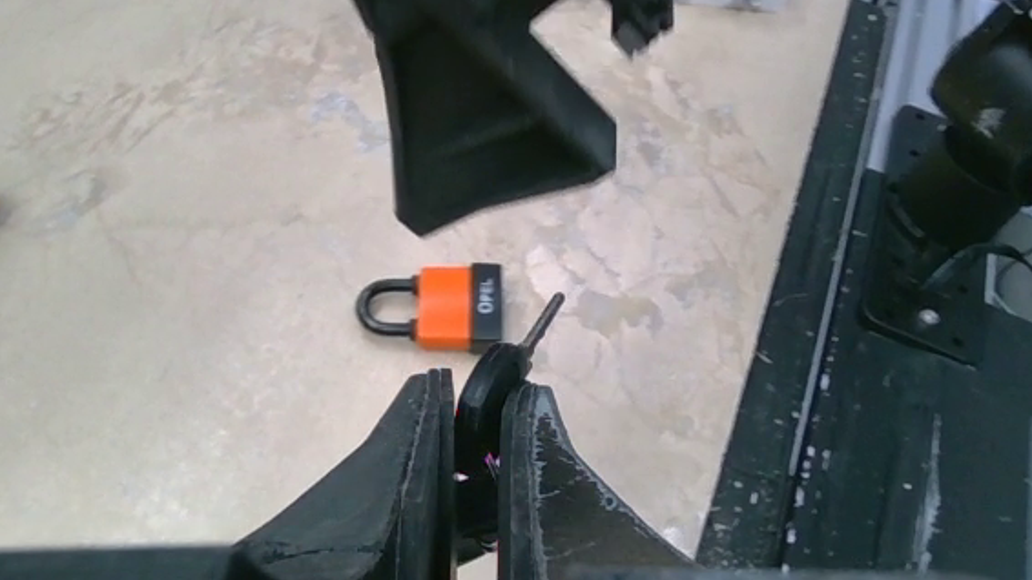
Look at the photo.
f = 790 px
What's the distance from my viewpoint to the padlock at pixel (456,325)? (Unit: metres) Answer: 0.38 m
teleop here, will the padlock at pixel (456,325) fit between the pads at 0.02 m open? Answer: no
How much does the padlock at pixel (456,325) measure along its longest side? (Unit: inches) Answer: 3 in
